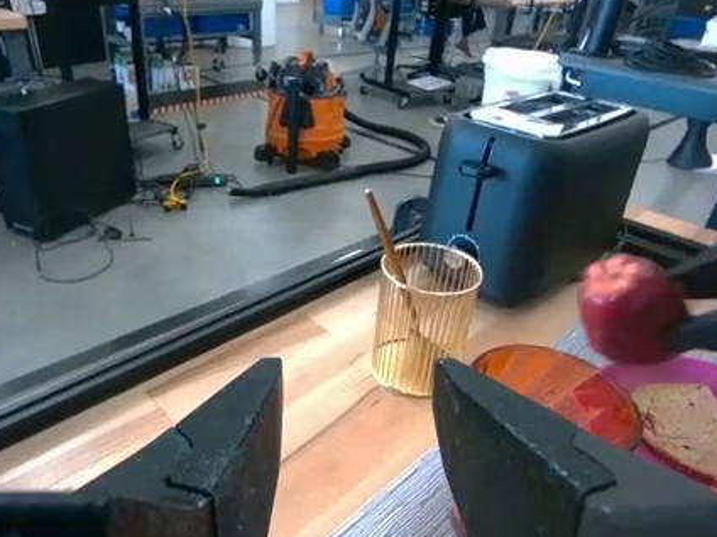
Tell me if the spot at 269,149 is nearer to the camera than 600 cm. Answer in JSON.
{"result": true}
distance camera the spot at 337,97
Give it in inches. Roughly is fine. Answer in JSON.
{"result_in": 136}
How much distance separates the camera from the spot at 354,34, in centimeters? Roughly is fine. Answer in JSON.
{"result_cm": 571}
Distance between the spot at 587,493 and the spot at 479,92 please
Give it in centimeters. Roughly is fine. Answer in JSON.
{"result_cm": 550}
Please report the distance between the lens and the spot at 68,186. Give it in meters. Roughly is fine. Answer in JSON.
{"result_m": 2.42}
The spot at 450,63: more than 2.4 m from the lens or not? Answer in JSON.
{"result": true}
